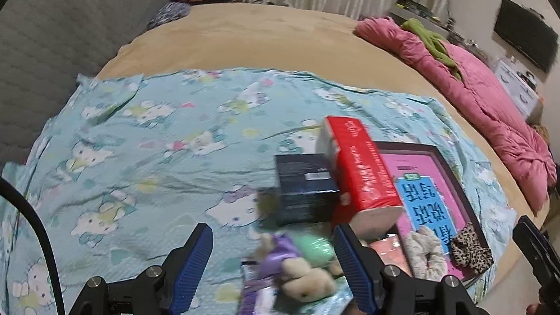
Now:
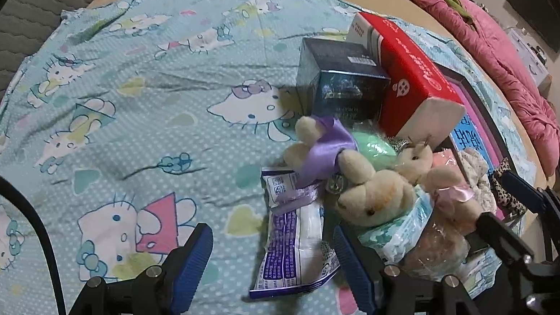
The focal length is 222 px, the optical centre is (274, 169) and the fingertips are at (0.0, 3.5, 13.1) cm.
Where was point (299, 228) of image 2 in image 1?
[258, 301]
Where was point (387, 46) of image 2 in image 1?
[340, 159]
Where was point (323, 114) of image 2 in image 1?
[287, 218]
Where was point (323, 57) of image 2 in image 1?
[286, 178]
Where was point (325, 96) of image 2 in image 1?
[287, 206]
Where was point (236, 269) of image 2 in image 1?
out of view
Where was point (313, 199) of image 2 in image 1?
[269, 284]
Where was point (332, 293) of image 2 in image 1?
out of view
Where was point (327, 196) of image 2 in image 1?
[280, 281]
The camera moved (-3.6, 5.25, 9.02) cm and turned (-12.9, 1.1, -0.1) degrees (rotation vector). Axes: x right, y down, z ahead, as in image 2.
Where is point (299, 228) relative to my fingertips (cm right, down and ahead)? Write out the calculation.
Same point in image 1: (258, 301)
Lens distortion: noticeable, but triangulation still works here
With the camera's turn undone = (258, 301) rotated by (12.9, -1.1, 0.1) degrees = (255, 241)
Disparity in x = 255 − 299 = -44 px
Pixels from centre = 255 − 274 = -19 px
Depth = (focal length × move right − pixels from centre × move ahead) / disparity = (222 × (-3.6) − (-19) × 9.02) / (-44) = (-799.2 − (-171.38)) / (-44) = -627.82 / (-44) = 14.3 cm
Right of the camera = (x − centre x) × depth / focal length = (299 − 274) × 14.3 / 222 = 1.6 cm
Down from the camera = (y − centre y) × depth / focal length = (228 − 169) × 14.3 / 222 = 3.8 cm
From the fingertips = (right, down, depth) − fingertips = (1.6, 3.8, 14.3) − (0.0, 3.5, 13.1) = (1.6, 0.3, 1.2) cm
Would the fingertips close on that exact spot? maybe
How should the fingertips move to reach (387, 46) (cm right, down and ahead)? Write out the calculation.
Same point in image 1: (340, 159)
Lens distortion: too large to triangulate
Depth ≈ 18.3 cm
Right of the camera ≈ 11.7 cm
Down from the camera ≈ -12.8 cm
From the fingertips = (right, down, depth) − fingertips = (11.7, -12.8, 18.3) − (0.0, 3.5, 13.1) = (11.7, -16.3, 5.2) cm
Would the fingertips close on that exact spot? no
